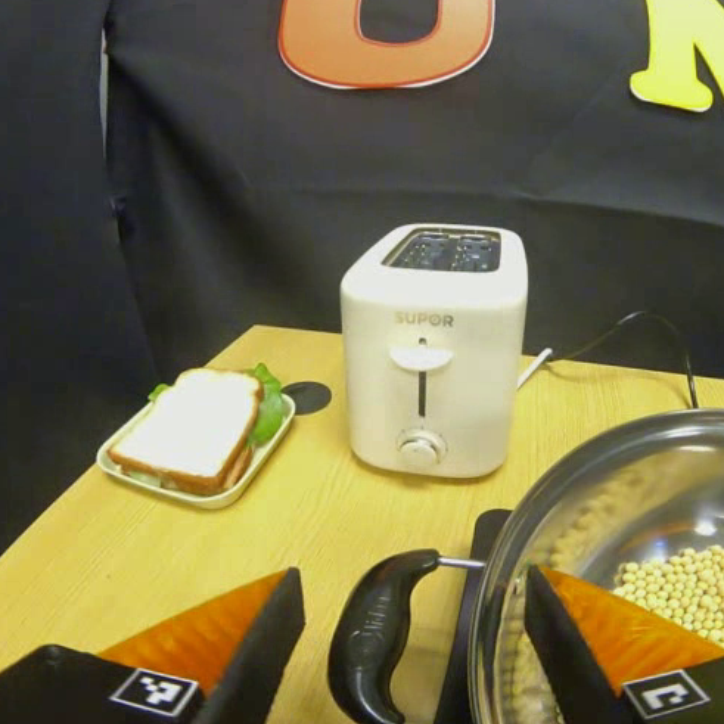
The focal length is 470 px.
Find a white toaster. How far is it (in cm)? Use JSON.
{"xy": [435, 286], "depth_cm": 27.3}
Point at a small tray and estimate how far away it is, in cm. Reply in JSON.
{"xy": [218, 500], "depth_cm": 28.0}
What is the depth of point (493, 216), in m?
0.528
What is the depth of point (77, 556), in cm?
22.3
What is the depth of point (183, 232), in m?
0.559
